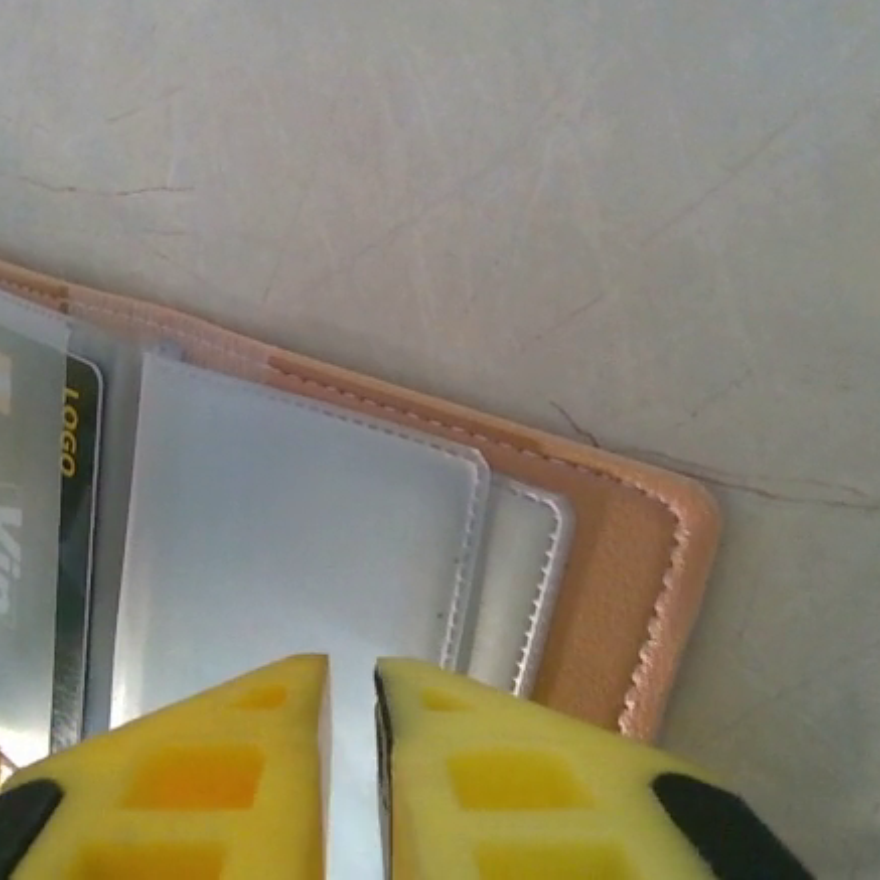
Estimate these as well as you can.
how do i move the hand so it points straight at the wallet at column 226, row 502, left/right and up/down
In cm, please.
1.9 centimetres to the left; 0.5 centimetres up

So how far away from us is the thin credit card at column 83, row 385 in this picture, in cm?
13.5 centimetres

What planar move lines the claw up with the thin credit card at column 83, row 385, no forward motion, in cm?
4.6 centimetres to the left; 1.5 centimetres up

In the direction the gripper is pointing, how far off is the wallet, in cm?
3.4 centimetres

